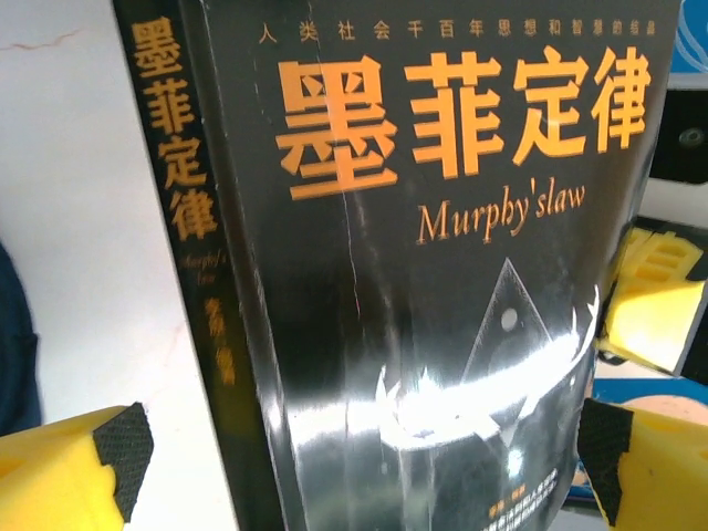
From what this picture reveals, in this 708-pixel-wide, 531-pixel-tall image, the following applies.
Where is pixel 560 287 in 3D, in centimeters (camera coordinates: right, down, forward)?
(5.8, 0.6, 12.2)

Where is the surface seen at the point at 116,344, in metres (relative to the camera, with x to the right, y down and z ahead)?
(-0.164, 0.055, 0.298)

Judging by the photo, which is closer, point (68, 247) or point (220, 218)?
point (220, 218)

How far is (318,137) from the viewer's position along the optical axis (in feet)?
0.268

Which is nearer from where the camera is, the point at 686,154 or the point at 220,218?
the point at 220,218

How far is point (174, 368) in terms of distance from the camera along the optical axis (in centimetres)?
33.5

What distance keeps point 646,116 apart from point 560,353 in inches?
2.90

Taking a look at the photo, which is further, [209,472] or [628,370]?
[628,370]

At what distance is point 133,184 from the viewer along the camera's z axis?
32.1 cm

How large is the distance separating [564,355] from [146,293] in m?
0.290

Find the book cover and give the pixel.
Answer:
[420, 287]

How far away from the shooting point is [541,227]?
112mm

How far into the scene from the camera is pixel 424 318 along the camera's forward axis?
0.325 feet

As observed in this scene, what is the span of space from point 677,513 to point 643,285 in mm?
106

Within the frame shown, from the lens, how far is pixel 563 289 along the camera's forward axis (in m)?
0.123

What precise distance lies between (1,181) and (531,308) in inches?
11.44

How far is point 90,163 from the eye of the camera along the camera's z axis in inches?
11.63

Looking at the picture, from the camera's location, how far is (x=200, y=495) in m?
0.342
